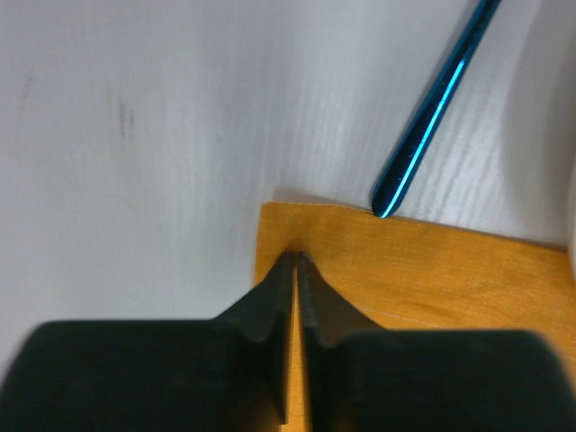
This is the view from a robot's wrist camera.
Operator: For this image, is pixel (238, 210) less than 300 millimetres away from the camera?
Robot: Yep.
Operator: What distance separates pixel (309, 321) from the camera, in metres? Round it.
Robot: 0.08 metres.
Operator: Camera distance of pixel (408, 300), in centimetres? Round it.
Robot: 15 centimetres.
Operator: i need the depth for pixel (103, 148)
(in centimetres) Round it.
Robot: 14 centimetres.
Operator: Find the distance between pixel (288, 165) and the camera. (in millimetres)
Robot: 131 millimetres.
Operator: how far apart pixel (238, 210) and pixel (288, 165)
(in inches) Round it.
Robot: 1 inch.
